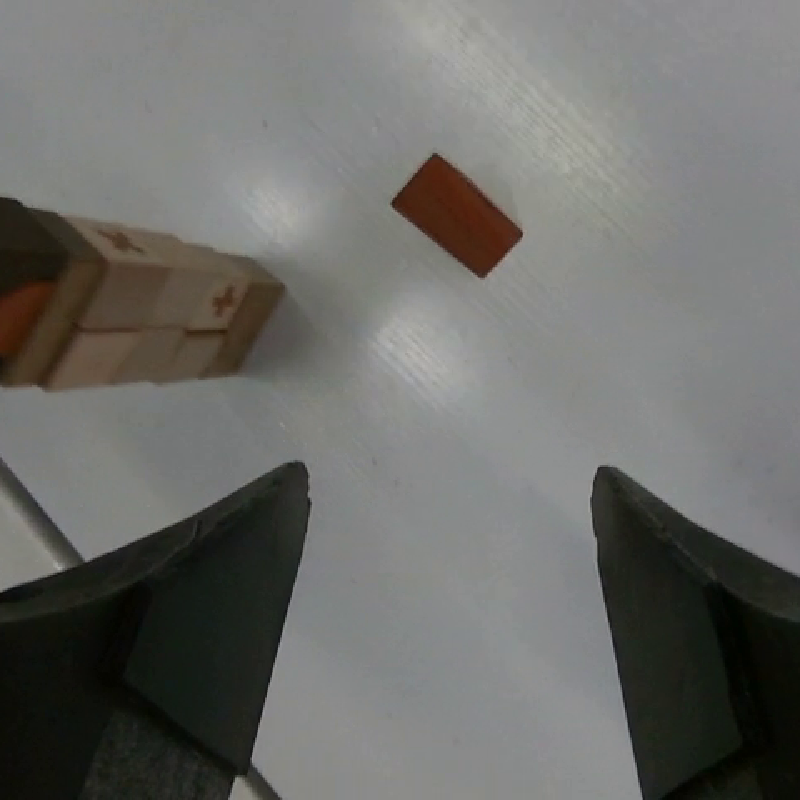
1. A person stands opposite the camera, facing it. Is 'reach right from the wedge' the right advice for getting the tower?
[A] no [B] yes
B
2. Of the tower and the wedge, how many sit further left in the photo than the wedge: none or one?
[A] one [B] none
A
